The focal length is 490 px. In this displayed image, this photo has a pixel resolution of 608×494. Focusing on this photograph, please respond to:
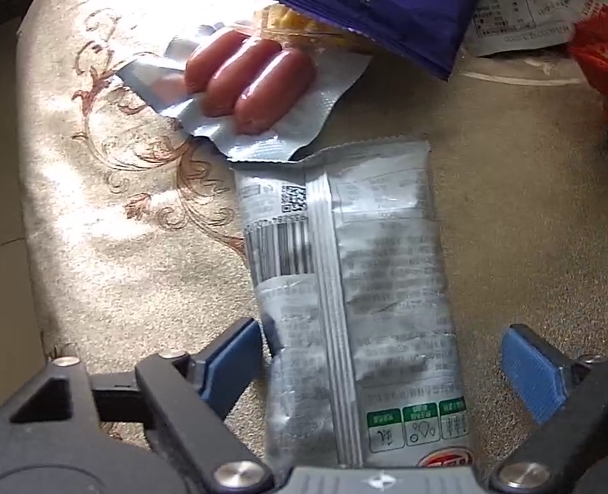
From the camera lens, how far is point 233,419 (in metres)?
0.149

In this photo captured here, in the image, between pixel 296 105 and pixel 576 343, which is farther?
pixel 296 105

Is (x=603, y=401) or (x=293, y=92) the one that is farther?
(x=293, y=92)

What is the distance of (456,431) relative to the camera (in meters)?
0.128

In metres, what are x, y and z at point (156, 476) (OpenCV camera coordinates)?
(-0.022, 0.032, 0.061)

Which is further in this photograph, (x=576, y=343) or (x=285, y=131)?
(x=285, y=131)

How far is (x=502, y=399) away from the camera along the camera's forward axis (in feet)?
0.473

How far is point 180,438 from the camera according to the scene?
7.4 cm

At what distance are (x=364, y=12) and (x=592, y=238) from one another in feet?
0.395

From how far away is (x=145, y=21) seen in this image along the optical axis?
0.714 ft

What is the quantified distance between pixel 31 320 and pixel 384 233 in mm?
459

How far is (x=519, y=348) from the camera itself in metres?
0.118

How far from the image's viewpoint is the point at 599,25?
0.518 ft

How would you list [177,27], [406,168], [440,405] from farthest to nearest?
[177,27], [406,168], [440,405]

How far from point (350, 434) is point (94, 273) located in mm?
108

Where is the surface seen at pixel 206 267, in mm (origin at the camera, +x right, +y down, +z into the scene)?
(-34, 7, 167)

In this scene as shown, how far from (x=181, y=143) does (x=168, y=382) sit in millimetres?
118

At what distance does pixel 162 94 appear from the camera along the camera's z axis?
0.601 feet

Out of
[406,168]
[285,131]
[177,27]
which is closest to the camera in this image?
[406,168]

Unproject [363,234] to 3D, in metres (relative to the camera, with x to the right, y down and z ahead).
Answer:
(0.017, -0.004, 0.142)

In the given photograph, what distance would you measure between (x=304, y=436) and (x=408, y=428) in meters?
0.029

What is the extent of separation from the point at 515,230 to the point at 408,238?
4.9 centimetres

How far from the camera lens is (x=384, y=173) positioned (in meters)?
0.153
